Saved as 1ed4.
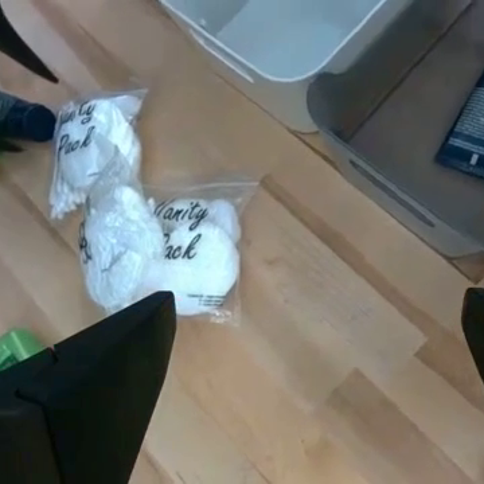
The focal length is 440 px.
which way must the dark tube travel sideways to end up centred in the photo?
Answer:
left
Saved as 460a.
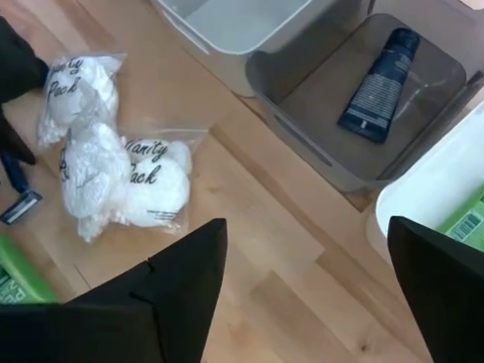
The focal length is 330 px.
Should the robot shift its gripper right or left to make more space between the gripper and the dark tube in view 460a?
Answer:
left
